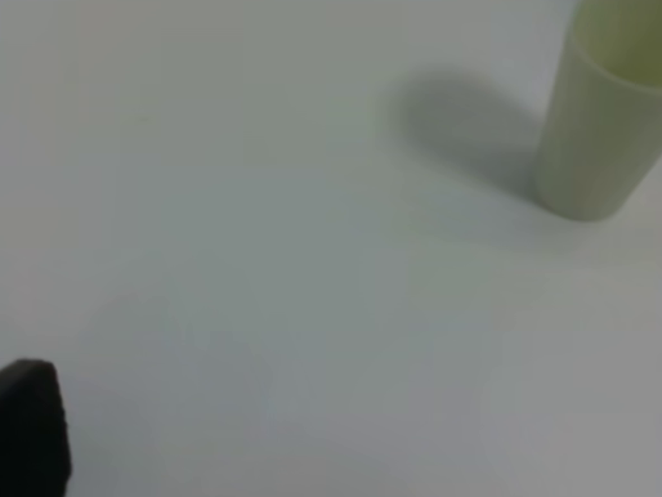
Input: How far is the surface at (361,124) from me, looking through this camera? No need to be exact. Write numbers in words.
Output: Forty-five centimetres
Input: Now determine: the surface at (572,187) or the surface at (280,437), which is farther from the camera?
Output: The surface at (572,187)
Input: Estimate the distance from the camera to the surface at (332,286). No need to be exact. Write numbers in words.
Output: Thirty-eight centimetres
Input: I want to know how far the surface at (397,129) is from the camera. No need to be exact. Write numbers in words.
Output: Forty-five centimetres
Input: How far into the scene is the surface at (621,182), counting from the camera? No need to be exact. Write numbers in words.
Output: Thirty-eight centimetres
